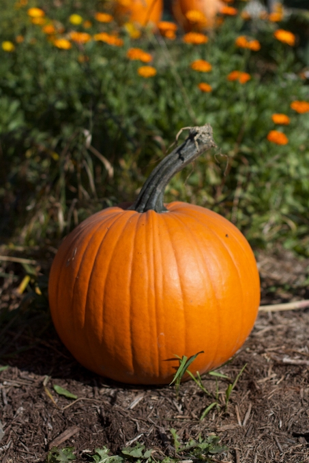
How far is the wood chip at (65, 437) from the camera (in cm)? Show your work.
Edges: (48, 447), (78, 427)
Real size ≈ 15.0 cm
Apparent size = √((78 - 48)² + (447 - 427)²) = 36 px
Focal length ≈ 480 px
Distance = focal length · real size / apparent size = 480 · 15.0 / 36 = 200.0 cm
